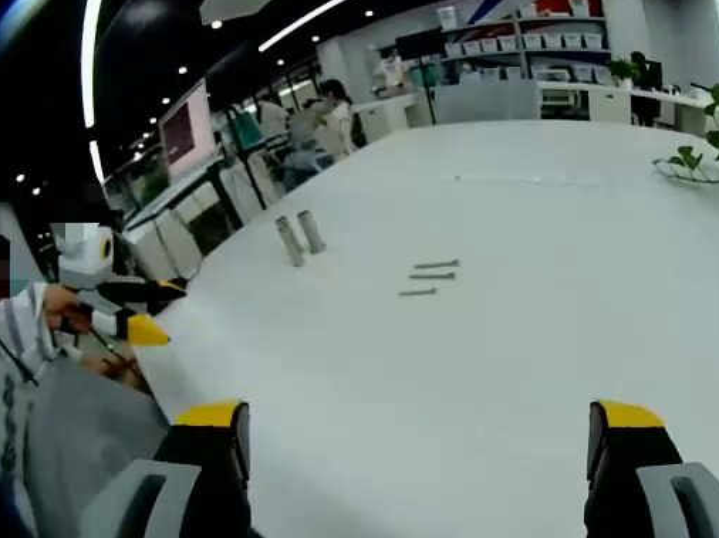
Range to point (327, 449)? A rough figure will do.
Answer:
~0.21 m
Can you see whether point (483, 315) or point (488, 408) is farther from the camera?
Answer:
point (483, 315)
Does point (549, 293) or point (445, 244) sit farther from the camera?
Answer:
point (445, 244)
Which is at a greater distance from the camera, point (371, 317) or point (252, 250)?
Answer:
point (252, 250)
